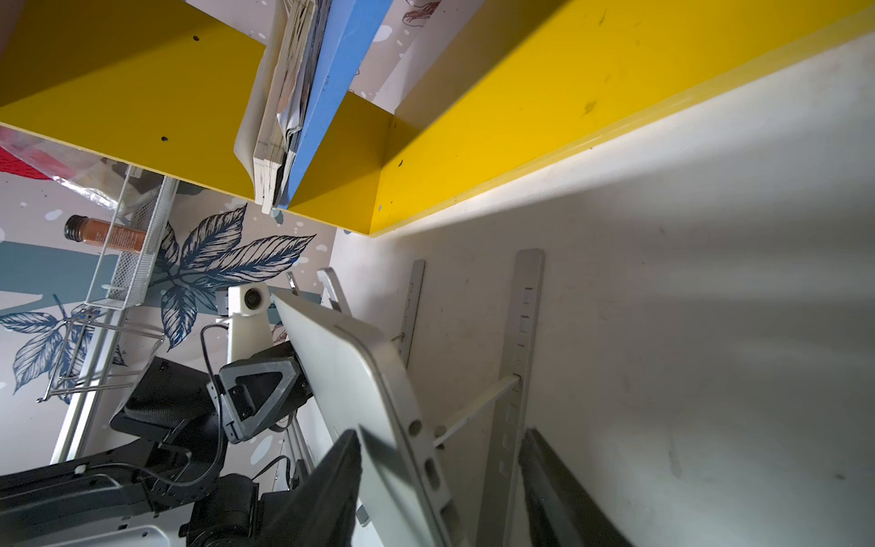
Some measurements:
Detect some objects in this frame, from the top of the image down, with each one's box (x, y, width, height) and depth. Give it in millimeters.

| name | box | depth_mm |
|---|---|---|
| yellow shelf | [304, 0, 571, 235] | 232 |
| yellow shelf | [0, 0, 264, 199] | 361 |
| white paper book | [253, 0, 61, 213] | 279 |
| white paper book | [234, 1, 54, 203] | 275 |
| metal wire rack | [86, 168, 93, 142] | 583 |
| spice jar | [64, 215, 82, 38] | 531 |

